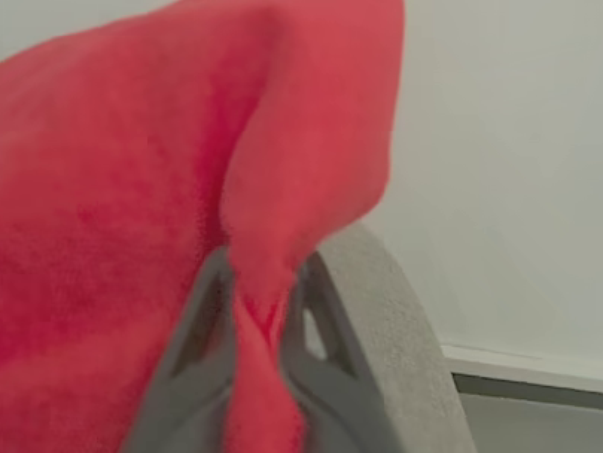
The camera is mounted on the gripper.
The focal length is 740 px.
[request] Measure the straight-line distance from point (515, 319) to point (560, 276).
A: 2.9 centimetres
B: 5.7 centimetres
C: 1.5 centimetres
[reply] B
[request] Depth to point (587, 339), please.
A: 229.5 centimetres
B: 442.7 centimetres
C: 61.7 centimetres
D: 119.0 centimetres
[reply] C
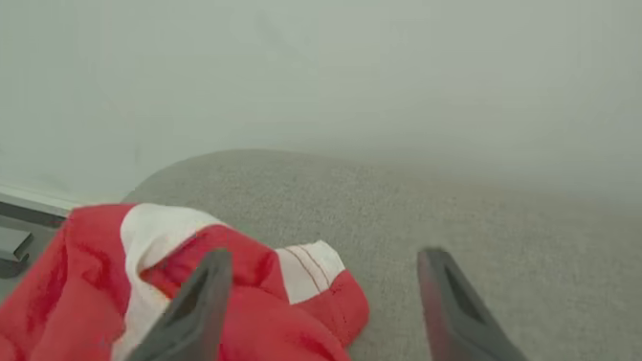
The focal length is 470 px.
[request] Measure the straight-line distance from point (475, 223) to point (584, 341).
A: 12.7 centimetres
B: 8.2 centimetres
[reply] B
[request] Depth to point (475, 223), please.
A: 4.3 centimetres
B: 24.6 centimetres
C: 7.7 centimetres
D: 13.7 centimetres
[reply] B
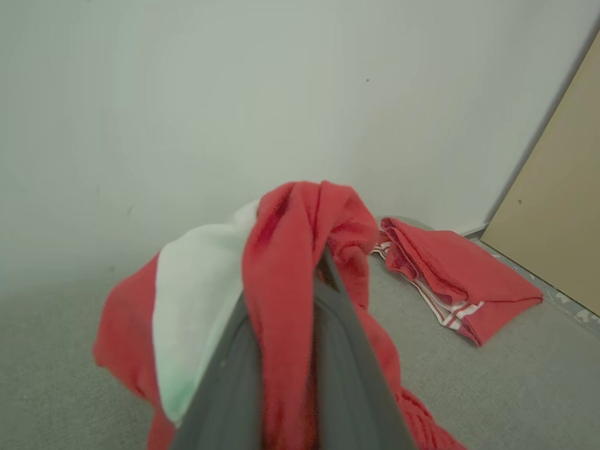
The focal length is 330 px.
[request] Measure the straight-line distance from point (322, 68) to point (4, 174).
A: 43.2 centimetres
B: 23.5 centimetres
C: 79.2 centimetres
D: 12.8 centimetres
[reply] A
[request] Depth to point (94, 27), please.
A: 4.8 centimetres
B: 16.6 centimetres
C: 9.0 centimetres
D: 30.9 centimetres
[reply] D
